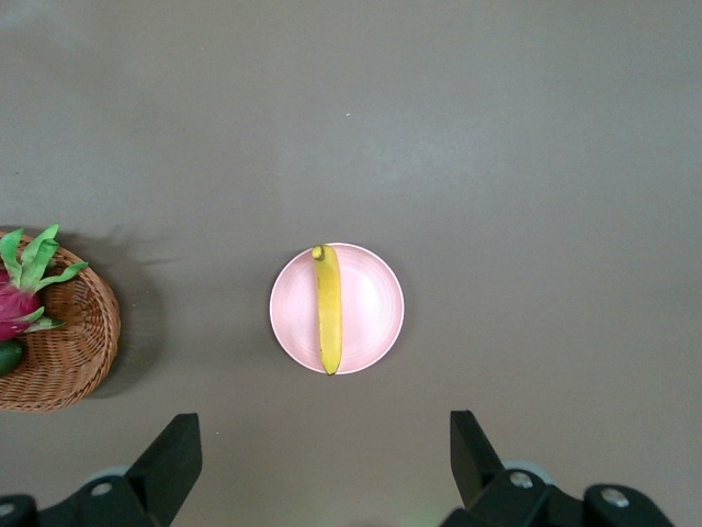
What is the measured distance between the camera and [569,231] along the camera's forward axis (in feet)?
2.11

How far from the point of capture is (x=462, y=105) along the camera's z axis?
613 millimetres

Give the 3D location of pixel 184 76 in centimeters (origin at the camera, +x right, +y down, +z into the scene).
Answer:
(-23.9, -26.7, 59.7)

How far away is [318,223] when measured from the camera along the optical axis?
63.0 centimetres

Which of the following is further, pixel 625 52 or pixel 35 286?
pixel 625 52

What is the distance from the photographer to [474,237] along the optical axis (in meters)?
0.64

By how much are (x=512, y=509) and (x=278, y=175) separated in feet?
1.89

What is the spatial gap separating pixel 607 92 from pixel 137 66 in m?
0.68

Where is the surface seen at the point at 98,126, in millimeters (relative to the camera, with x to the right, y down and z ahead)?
(-366, -198, 602)

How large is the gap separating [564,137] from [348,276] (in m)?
0.38

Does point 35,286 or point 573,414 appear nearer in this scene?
point 35,286

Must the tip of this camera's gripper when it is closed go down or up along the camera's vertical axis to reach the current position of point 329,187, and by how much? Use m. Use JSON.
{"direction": "up", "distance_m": 0.174}

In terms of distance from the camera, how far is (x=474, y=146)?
2.037 ft

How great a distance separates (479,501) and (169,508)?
0.293 ft

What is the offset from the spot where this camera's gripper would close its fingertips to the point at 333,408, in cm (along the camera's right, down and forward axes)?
(-2.0, 16.7, 50.6)

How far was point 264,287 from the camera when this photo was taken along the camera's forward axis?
2.101 ft

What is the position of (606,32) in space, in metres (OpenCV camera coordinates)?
(0.363, -0.335, 0.605)

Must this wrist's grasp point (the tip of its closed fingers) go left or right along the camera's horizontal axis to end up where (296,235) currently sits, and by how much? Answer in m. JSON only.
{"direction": "left", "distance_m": 0.074}

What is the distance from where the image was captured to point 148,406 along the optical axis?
660 millimetres

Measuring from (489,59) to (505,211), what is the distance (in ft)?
0.72

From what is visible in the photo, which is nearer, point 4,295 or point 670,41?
point 4,295

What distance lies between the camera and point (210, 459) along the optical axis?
67.5 centimetres

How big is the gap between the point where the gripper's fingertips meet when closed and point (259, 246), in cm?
49.4

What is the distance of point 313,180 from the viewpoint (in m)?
0.62

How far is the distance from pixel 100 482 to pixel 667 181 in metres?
0.78
